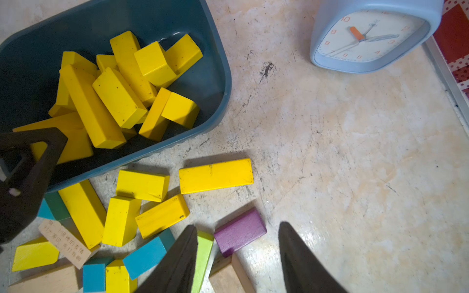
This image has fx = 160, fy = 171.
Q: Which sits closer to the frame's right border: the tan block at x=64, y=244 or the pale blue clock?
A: The pale blue clock
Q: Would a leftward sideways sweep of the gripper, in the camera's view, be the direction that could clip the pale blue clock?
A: No
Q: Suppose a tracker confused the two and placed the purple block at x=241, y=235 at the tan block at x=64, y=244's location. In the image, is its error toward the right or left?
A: Left
